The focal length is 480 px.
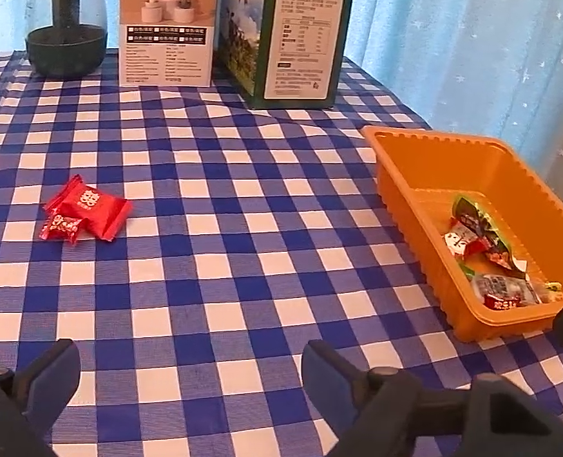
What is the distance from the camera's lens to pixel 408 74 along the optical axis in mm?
989

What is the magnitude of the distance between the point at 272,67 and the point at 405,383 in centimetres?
56.6

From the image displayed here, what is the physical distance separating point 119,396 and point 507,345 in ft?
1.06

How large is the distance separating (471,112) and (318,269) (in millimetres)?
784

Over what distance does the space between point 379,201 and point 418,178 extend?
64 millimetres

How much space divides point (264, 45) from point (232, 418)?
457 millimetres

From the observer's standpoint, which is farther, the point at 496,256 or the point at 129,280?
the point at 496,256

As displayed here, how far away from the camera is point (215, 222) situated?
1.456 feet

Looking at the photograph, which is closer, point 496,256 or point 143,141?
point 496,256

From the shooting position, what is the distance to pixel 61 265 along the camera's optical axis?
0.36 meters

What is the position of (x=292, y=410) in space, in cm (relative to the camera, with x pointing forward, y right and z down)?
(30.8, 1.0, 12.2)

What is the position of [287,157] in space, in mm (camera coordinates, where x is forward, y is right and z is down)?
(551, 8, -82)

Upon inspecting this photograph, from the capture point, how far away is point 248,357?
335mm

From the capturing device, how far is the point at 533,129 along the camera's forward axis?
43.28 inches

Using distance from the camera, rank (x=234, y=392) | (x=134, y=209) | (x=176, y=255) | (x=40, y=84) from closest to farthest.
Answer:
1. (x=234, y=392)
2. (x=176, y=255)
3. (x=134, y=209)
4. (x=40, y=84)

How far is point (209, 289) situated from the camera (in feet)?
1.24

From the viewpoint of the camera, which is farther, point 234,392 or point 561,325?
point 234,392

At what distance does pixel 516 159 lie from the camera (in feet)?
1.76

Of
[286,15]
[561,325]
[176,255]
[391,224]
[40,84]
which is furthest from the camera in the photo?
[40,84]

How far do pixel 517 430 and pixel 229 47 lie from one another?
68.5 cm

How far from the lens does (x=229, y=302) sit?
37.1cm

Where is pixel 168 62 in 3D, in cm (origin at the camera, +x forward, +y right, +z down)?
(63.7, -15.3, -23.5)

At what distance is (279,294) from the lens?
1.278 ft
